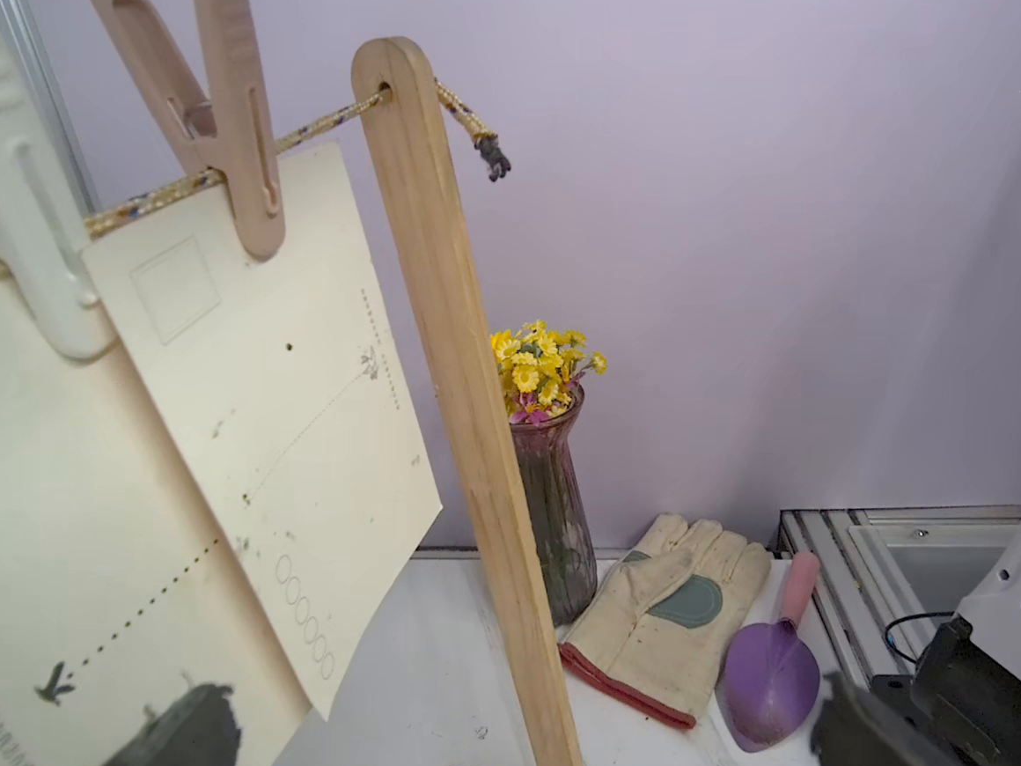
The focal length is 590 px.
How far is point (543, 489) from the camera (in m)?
0.535
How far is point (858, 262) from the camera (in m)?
0.572
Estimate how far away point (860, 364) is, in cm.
61.4
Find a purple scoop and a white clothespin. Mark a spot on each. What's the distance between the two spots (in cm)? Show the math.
Purple scoop: pixel (767, 686), depth ≈ 48.0 cm
White clothespin: pixel (16, 195), depth ≈ 11.7 cm
Offset across the image ≈ 39.3 cm
Depth offset = 48.0 − 11.7 = 36.3 cm
Total distance = √(offset across the image² + depth offset²) = √(39.3² + 36.3²) = 53.5 cm
